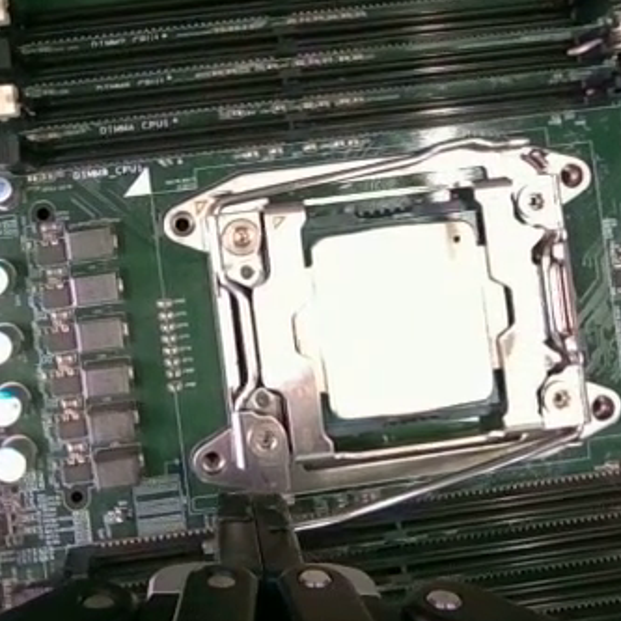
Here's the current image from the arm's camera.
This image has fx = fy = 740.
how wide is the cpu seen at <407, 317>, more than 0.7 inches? Yes
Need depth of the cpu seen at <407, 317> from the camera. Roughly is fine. ~7 inches
